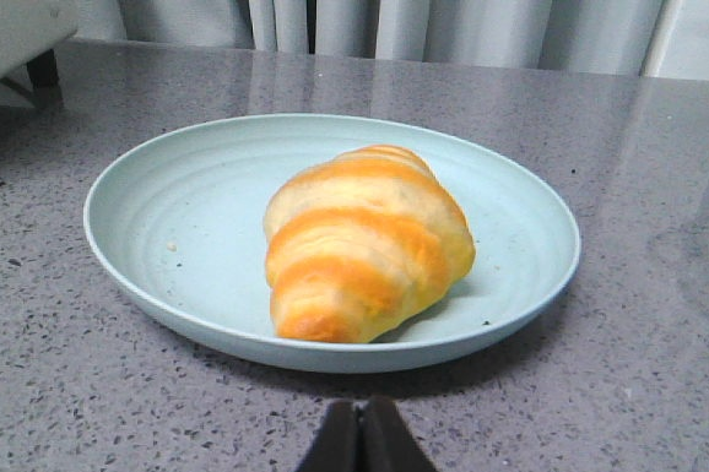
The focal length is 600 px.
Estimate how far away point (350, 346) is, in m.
0.176
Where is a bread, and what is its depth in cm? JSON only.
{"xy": [363, 251], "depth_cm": 20.2}
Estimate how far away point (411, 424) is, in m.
0.190
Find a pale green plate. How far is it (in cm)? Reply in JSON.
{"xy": [168, 234], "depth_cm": 26.3}
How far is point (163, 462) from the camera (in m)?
0.169
